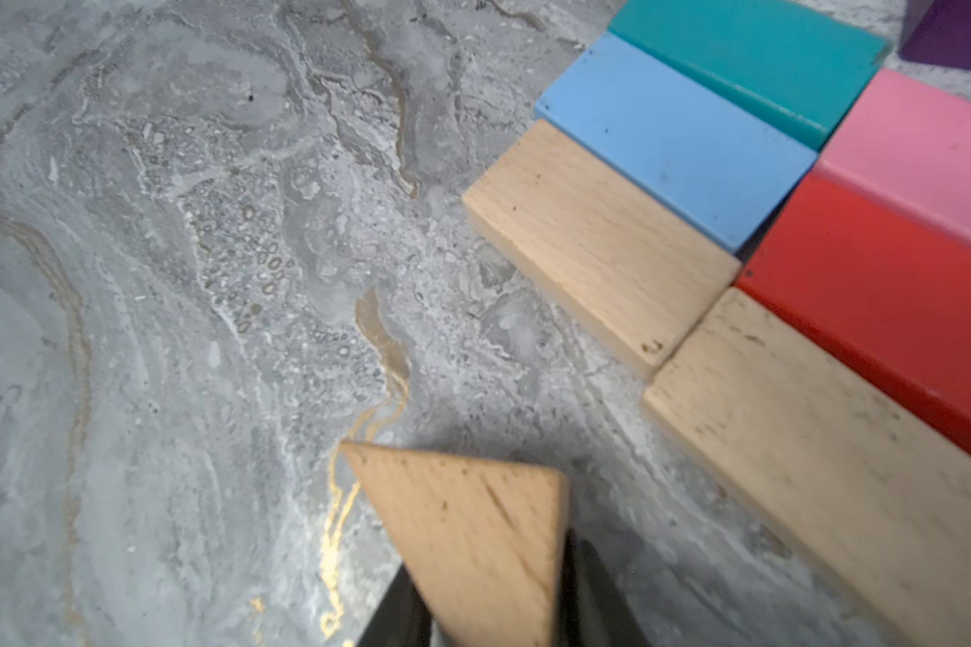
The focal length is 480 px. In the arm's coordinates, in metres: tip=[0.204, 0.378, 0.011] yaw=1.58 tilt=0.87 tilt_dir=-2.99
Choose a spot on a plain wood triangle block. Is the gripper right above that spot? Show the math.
Plain wood triangle block: pixel (484, 549)
Spot straight below the gripper: (506, 572)
Error right in the image ≈ -0.001 m
Error up in the image ≈ 0.005 m
Image right, in the arm's axes = (cos(yaw), sin(yaw)) = (cos(1.58), sin(1.58)) = (-0.009, 1.000)
Image up, in the arm's axes = (-sin(yaw), cos(yaw)) = (-1.000, -0.009)
Move = error right · image right + error up · image up = -0.001 · (-0.009, 1.000) + 0.005 · (-1.000, -0.009) = (-0.005, -0.001) m
Target = tip + move = (0.204, 0.378) + (-0.005, -0.001) = (0.199, 0.377) m
Distance to move = √((-0.005)² + (-0.001)²) = 0.005 m
Lined up (within 0.02 m)? 0.005 < 0.02, so yes
